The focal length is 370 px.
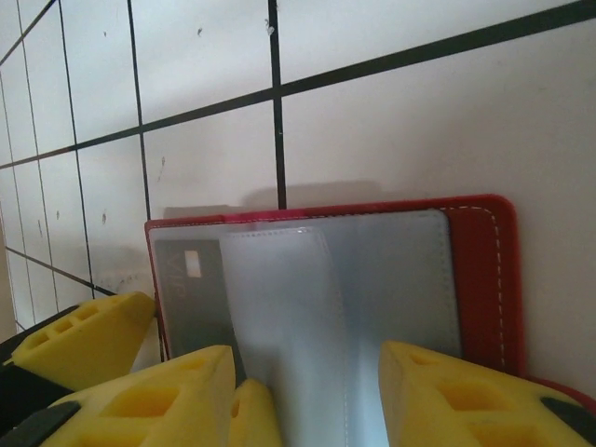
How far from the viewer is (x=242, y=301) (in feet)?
0.44

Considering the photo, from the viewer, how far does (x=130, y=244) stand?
21.5cm

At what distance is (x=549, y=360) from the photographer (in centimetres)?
7.9

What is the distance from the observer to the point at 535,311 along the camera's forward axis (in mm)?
80

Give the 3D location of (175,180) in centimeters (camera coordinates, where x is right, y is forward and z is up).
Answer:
(-5.7, 17.3, 2.2)

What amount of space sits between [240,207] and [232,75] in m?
0.05

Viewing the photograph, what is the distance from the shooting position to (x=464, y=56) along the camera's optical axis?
8.3 cm

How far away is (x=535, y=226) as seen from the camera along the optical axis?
0.08 meters

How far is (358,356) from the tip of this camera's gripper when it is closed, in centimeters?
2.2

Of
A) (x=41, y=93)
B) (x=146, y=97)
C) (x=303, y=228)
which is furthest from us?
(x=41, y=93)

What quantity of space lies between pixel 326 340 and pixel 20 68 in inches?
14.92

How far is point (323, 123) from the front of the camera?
11.2 centimetres

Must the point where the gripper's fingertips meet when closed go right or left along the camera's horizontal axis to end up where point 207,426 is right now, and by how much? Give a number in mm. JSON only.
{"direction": "left", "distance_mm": 20}

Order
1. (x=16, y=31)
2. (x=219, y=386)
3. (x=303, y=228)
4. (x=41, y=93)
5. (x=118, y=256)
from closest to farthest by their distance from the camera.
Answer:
(x=219, y=386)
(x=303, y=228)
(x=118, y=256)
(x=41, y=93)
(x=16, y=31)

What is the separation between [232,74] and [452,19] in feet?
0.26

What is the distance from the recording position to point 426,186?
0.09 metres

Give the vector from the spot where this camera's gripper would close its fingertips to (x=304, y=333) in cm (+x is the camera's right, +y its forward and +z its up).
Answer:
(0.0, 2.4, 0.0)

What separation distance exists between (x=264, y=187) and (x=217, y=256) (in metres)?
0.03

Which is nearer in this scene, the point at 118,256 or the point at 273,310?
the point at 273,310

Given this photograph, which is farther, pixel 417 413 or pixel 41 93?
pixel 41 93

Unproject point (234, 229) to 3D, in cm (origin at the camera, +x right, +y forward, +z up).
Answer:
(-2.3, 13.4, -0.1)

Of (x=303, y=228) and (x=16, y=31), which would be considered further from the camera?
(x=16, y=31)

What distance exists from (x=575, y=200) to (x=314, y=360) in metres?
0.08

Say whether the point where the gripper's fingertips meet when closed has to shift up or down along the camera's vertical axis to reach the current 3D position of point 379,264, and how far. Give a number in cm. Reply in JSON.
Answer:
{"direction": "up", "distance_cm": 2.5}

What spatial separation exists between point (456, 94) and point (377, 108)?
2.1 cm

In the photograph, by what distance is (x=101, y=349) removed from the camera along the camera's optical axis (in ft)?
0.61

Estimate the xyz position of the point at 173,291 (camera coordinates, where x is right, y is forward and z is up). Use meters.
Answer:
(-0.056, 0.166, -0.029)
